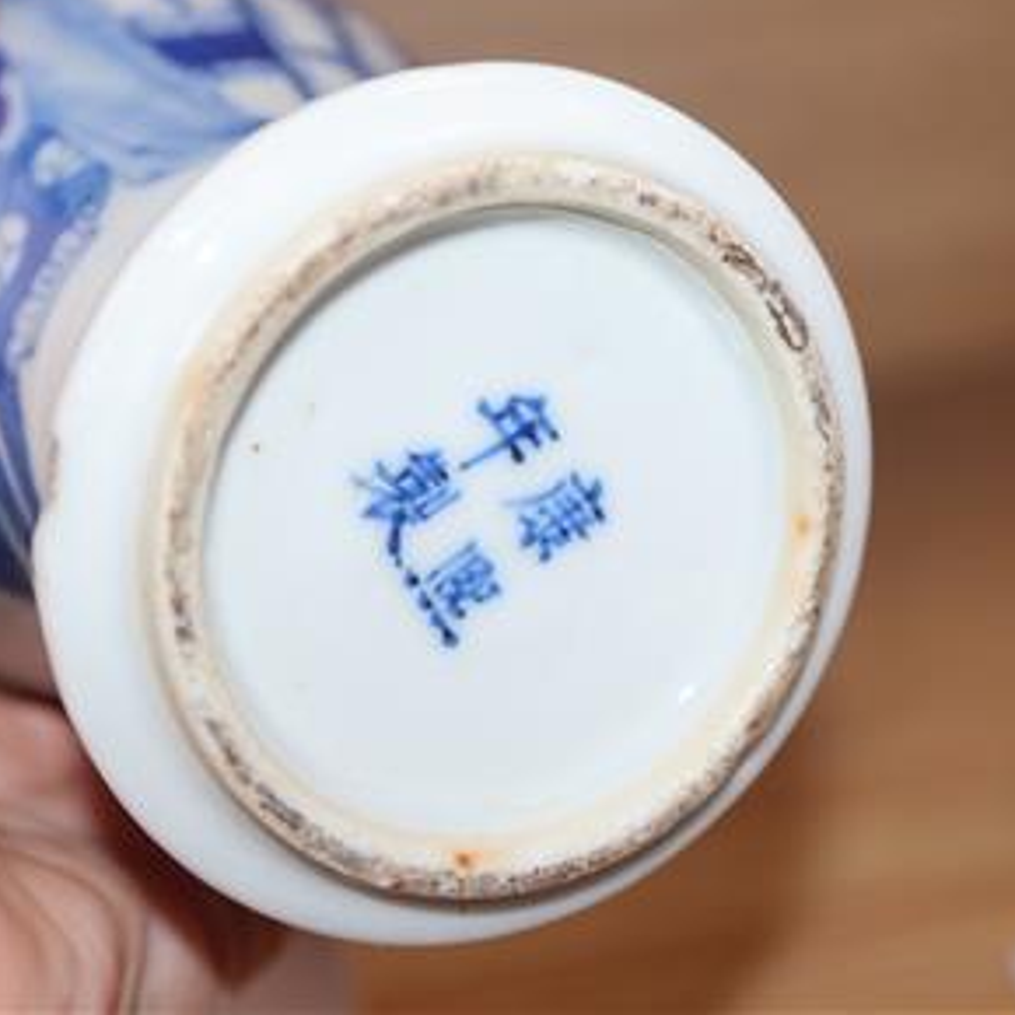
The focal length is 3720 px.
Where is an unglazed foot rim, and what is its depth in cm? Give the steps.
Location: (243, 372)
Edge pixels: (271, 827), (691, 204)
Size in pixels = √((691 - 271)² + (827 - 204)²) = 751 px
Physical size ≈ 8.8 cm
Distance = focal length · physical size / size in pixels = 3720 · 8.8 / 751 = 43.6 cm
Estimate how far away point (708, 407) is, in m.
0.455
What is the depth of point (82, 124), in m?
0.508
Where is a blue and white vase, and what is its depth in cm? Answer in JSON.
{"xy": [372, 442], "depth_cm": 44.3}
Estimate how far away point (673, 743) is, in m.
0.461
